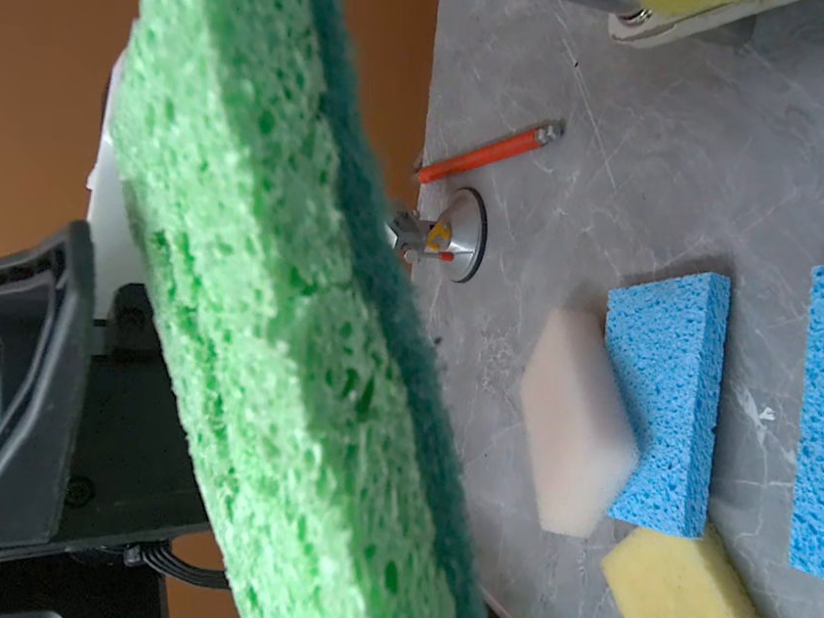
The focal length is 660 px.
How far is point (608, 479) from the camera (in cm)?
33.5
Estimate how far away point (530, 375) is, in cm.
42.3
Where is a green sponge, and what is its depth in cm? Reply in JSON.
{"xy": [298, 357], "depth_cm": 8.6}
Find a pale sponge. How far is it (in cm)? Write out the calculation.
Position in the image: (585, 455)
Endpoints: (561, 310), (595, 528)
Span in pixels = sqrt((595 - 561)^2 + (528 - 310)^2) = 221 px
Actual span: about 11.8 cm
Depth = focal length * actual span / span in pixels = 660 * 11.8 / 221 = 35.2 cm
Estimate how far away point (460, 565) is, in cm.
9.0
